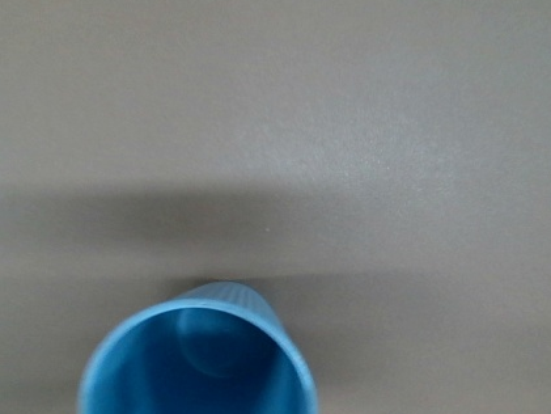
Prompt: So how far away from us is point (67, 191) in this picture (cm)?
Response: 27.6 cm

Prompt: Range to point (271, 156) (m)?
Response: 0.275 m

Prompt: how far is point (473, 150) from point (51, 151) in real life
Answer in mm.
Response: 227 mm

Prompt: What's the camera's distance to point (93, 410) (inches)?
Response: 6.7 in

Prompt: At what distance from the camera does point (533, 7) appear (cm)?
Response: 27.2 cm

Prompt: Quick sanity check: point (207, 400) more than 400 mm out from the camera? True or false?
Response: false

